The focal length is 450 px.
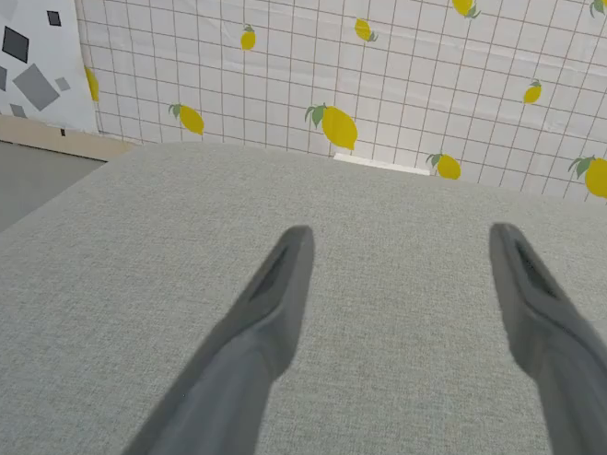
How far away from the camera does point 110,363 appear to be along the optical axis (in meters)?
0.26

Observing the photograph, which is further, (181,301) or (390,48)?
(390,48)

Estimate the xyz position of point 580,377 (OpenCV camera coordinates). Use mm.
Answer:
(40, 22, 60)

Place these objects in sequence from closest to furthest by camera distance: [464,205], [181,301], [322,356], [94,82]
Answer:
[322,356], [181,301], [464,205], [94,82]

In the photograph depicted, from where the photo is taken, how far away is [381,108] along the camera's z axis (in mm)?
932

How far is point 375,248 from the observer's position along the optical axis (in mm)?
337

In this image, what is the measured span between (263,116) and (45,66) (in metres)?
0.52

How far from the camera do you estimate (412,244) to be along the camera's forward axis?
342 mm

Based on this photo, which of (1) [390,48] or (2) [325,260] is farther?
(1) [390,48]

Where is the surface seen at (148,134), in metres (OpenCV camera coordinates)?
(-0.354, -0.219, 1.116)

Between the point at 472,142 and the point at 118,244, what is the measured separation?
2.545 feet

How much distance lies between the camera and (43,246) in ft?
1.16

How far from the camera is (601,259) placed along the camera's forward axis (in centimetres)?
33.4

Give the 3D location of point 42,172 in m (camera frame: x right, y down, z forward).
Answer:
(-0.618, -0.135, 1.190)

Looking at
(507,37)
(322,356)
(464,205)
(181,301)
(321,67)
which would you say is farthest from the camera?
(321,67)

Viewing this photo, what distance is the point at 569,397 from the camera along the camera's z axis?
0.197 feet

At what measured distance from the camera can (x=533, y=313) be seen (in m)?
0.07

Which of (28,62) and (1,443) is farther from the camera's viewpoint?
(28,62)

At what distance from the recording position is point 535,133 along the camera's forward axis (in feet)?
2.84

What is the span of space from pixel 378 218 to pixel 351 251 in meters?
0.06

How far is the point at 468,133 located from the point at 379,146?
19.8 cm

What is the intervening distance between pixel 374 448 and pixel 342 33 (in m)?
0.83

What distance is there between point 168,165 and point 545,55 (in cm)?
72.9
